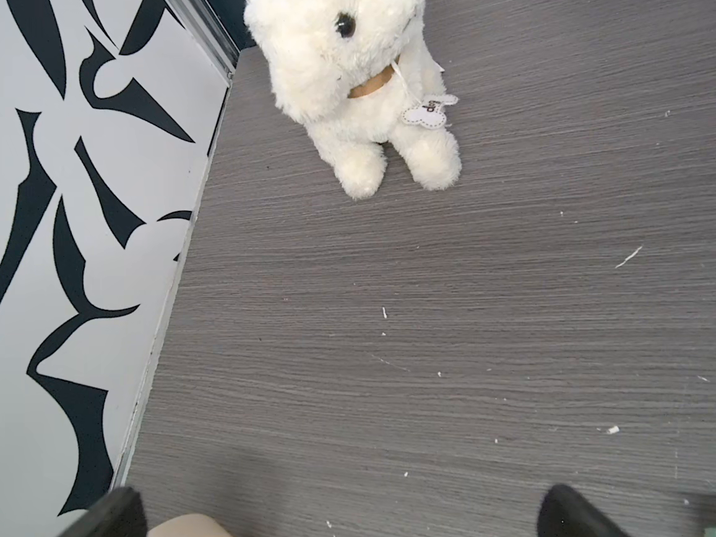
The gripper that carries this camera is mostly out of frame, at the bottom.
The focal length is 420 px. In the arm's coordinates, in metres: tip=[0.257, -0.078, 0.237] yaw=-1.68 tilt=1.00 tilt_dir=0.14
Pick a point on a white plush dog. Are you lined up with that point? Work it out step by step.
White plush dog: at (336, 0)
Going straight down, the gripper lands at: (450, 510)
Error right in the image ≈ -0.013 m
Error up in the image ≈ 0.254 m
Image right, in the arm's axes = (cos(yaw), sin(yaw)) = (cos(-1.68), sin(-1.68)) = (-0.109, -0.994)
Image up, in the arm's axes = (-sin(yaw), cos(yaw)) = (0.994, -0.109)
Move = error right · image right + error up · image up = -0.013 · (-0.109, -0.994) + 0.254 · (0.994, -0.109) = (0.254, -0.015) m
Target = tip + move = (0.257, -0.078) + (0.254, -0.015) = (0.511, -0.093) m
Distance to move = √(0.254² + (-0.015)²) = 0.254 m
Lined up (within 0.02 m)? 0.254 ≥ 0.02, so no
